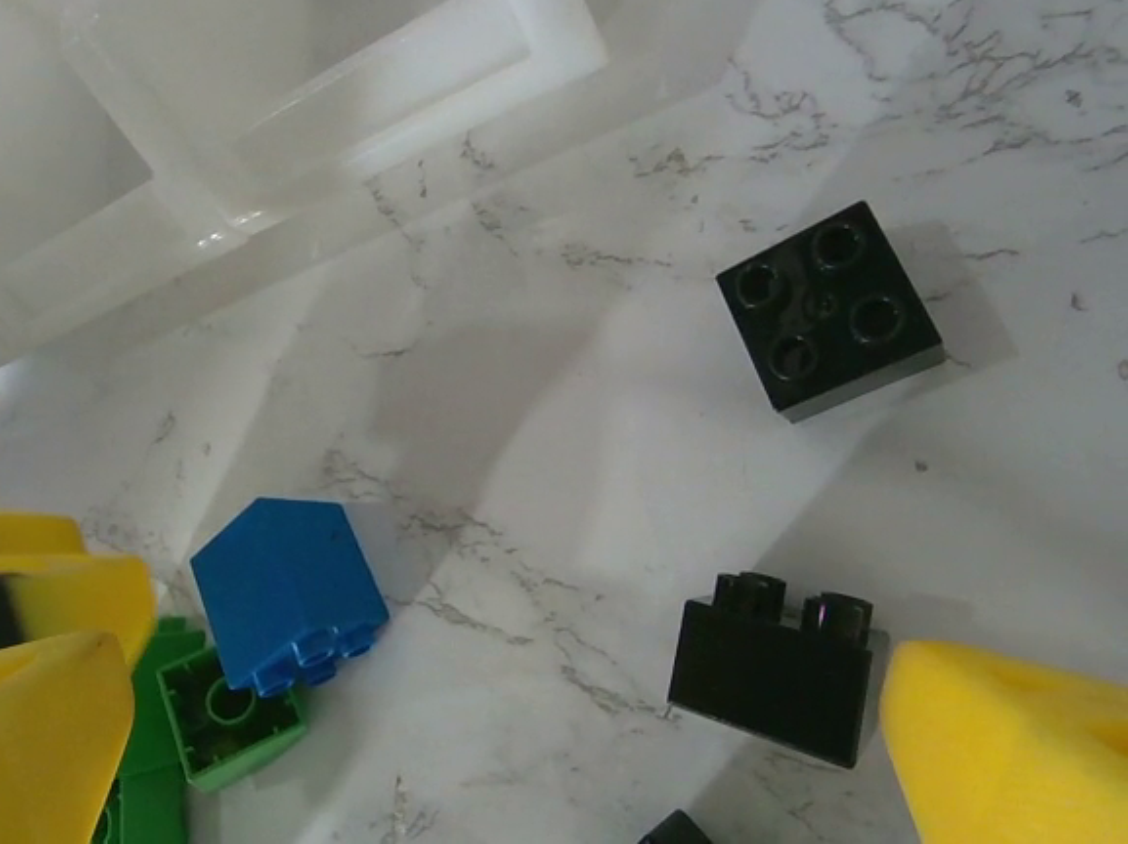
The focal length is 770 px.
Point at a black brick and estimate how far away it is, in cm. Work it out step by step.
Pixel: (777, 675)
Edges: (680, 639), (867, 687)
Apparent span = √((867 − 680)² + (687 − 639)²) = 193 px
Physical span ≈ 3.1 cm
Depth = focal length × physical span / apparent span = 770 × 3.1 / 193 = 12.4 cm
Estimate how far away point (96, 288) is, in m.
0.259
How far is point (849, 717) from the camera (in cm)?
12.2
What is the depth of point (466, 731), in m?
0.193
